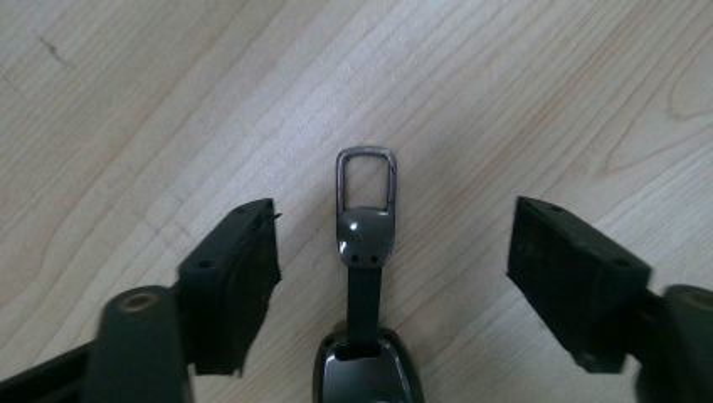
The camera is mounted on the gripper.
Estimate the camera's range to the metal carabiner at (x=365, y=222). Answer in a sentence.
The estimated depth of the metal carabiner at (x=365, y=222) from the camera is 0.124m.

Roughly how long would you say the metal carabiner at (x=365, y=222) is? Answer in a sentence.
Along its longest axis, the metal carabiner at (x=365, y=222) measures 0.042m.

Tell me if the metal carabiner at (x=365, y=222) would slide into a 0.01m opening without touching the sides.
No

